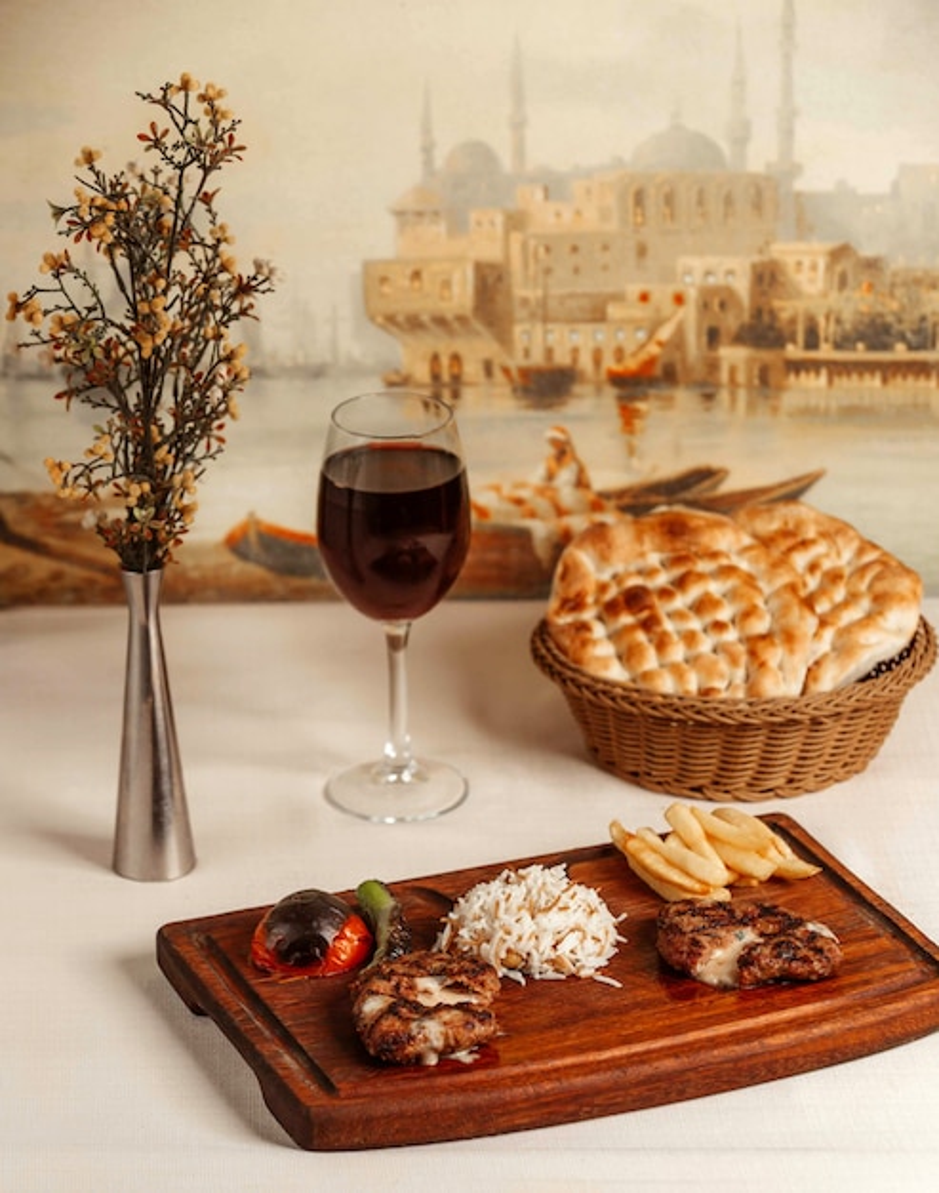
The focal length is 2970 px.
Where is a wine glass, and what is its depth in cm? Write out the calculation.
Position in the image: (393, 568)
Endpoints: (393, 393), (397, 820)
Size in pixels = √((397 - 393)² + (820 - 393)²) = 427 px
Actual size ≈ 20.7 cm
Distance from the camera = focal length · actual size / size in pixels = 2970 · 20.7 / 427 = 144.0 cm
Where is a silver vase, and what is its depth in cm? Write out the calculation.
Position in the image: (149, 753)
Endpoints: (141, 574), (157, 879)
Size in pixels = √((157 - 141)² + (879 - 574)²) = 305 px
Actual size ≈ 14.5 cm
Distance from the camera = focal length · actual size / size in pixels = 2970 · 14.5 / 305 = 141.2 cm
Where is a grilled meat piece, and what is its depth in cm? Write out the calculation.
Position in the image: (745, 944)
Endpoints: (659, 932), (840, 955)
Size in pixels = √((840 - 659)² + (955 - 932)²) = 182 px
Actual size ≈ 7.9 cm
Distance from the camera = focal length · actual size / size in pixels = 2970 · 7.9 / 182 = 128.9 cm
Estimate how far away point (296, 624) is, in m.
1.738
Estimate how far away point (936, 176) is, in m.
1.697
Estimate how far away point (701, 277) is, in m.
1.715
